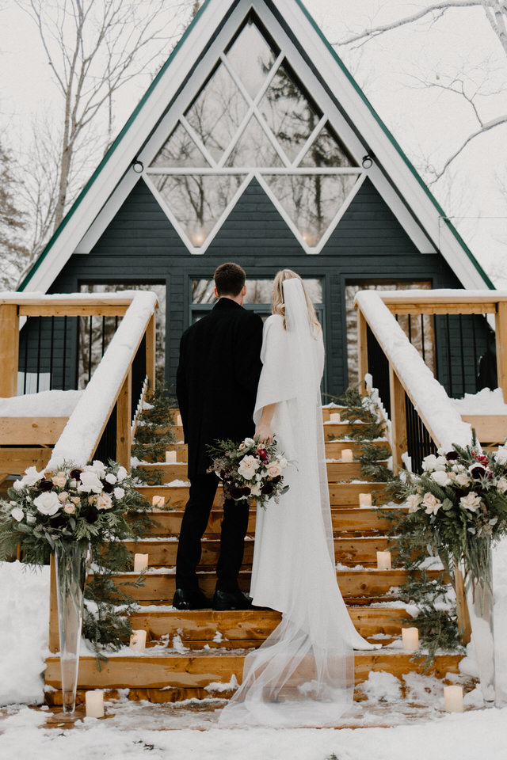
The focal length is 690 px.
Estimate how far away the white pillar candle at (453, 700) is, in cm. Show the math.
Endpoints: (452, 685), (452, 712)
True size ≈ 11.1 cm
Size in pixels = 712 − 685 = 27 px
Distance = focal length × true size ÷ size in pixels = 690 × 11.1 ÷ 27 = 283.7 cm
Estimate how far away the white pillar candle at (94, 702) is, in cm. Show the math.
Endpoints: (96, 689), (95, 718)
True size ≈ 11.6 cm
Size in pixels = √((96 − 95)² + (718 − 689)²) = 29 px
Distance = focal length × true size ÷ size in pixels = 690 × 11.6 ÷ 29 = 276.0 cm
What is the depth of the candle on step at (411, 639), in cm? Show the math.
Endpoints: (410, 627), (410, 651)
True size ≈ 11.7 cm
Size in pixels = 651 − 627 = 24 px
Distance = focal length × true size ÷ size in pixels = 690 × 11.7 ÷ 24 = 336.4 cm
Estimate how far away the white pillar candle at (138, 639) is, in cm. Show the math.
Endpoints: (139, 630), (139, 652)
True size ≈ 10.5 cm
Size in pixels = 652 − 630 = 22 px
Distance = focal length × true size ÷ size in pixels = 690 × 10.5 ÷ 22 = 329.3 cm
